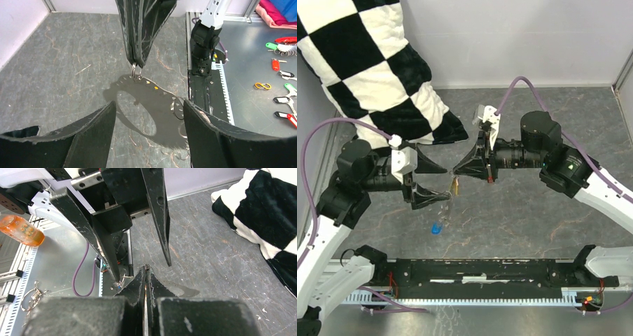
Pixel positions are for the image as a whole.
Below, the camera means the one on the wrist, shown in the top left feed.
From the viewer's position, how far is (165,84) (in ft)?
1.728

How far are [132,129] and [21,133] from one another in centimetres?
30.6

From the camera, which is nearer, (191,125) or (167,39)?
(191,125)

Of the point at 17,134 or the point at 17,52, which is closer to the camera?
the point at 17,134

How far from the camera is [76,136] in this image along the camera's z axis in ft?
0.229

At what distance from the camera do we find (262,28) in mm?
688

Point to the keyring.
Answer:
(136, 72)

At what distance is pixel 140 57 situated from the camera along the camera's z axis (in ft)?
0.391

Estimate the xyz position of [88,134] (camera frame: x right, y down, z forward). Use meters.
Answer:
(-0.034, 0.027, 0.083)

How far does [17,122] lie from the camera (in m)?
0.454

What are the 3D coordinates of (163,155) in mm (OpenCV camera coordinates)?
(33, 188, 400)

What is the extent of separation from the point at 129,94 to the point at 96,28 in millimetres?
403

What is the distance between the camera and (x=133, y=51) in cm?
11.8

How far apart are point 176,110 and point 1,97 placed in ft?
1.910

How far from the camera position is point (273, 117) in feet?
1.479

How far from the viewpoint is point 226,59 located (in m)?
0.581

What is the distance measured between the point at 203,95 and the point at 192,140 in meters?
0.409

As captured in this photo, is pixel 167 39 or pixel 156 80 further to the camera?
pixel 167 39
